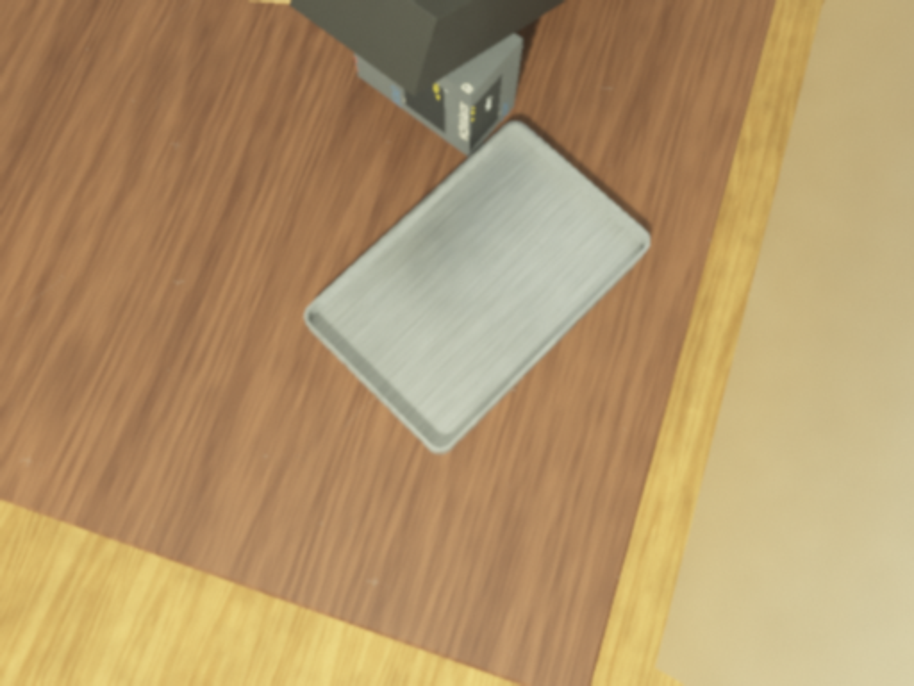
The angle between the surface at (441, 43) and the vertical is 0 degrees.
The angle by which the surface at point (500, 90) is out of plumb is 0 degrees.
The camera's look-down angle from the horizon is 75 degrees.
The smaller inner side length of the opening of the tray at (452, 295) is 9.4 cm.
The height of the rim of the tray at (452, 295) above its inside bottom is 1.1 cm.
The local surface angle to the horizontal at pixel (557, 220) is 0 degrees.
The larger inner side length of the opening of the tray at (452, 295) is 14.8 cm.
